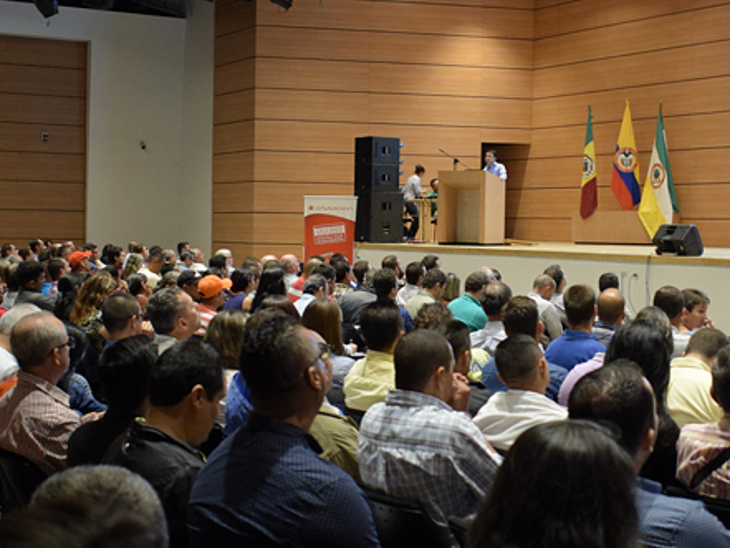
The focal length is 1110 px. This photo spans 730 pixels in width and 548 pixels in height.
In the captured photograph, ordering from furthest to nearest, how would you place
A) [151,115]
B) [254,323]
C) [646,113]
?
[151,115] > [646,113] > [254,323]

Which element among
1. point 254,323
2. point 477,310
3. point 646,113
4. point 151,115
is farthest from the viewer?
point 151,115

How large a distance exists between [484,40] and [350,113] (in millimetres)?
2512

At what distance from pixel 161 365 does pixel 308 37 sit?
47.2 feet

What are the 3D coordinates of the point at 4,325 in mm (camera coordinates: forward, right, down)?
(5767, -1803, 262)

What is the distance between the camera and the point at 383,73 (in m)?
17.3

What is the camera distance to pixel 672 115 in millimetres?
15342

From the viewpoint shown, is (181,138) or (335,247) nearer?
(335,247)

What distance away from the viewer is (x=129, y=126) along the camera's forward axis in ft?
62.9

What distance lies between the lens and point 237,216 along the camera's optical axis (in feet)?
56.8

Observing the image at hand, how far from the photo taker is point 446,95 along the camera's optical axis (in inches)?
687

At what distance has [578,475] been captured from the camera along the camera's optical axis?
5.61ft

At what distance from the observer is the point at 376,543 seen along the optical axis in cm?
245

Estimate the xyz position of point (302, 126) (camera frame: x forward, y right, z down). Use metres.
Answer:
(17.03, -0.93, -2.23)

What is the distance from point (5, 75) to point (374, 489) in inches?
667

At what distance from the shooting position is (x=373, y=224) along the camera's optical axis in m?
15.3

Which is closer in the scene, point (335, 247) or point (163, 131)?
point (335, 247)

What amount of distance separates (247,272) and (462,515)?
5744 mm

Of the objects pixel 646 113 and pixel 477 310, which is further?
pixel 646 113

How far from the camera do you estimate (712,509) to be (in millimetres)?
2927

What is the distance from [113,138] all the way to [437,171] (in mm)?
5604

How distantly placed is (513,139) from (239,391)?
14072 mm

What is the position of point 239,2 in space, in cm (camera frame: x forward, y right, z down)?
(1737, -190, -416)
